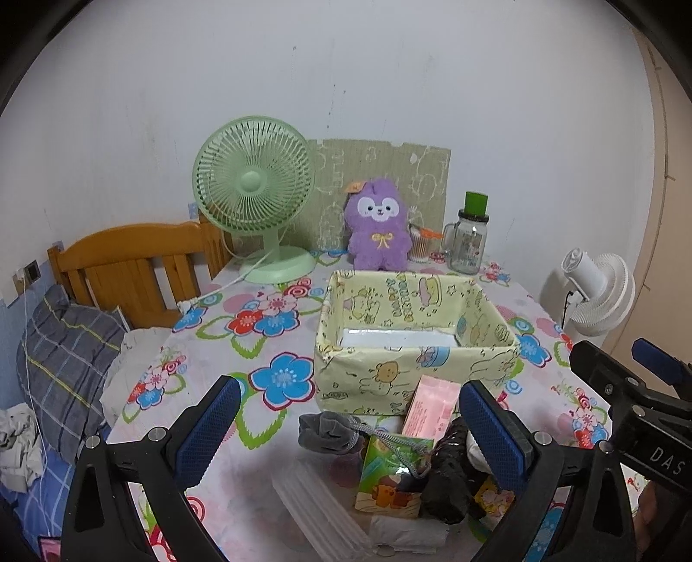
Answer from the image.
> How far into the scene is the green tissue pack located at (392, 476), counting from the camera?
17.7 cm
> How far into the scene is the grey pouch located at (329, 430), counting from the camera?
20.9 cm
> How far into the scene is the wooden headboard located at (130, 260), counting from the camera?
62.6 cm
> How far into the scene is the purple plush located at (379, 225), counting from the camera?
54.2 cm
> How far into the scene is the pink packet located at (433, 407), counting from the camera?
21.8 cm
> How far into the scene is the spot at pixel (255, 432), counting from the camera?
24.5 cm
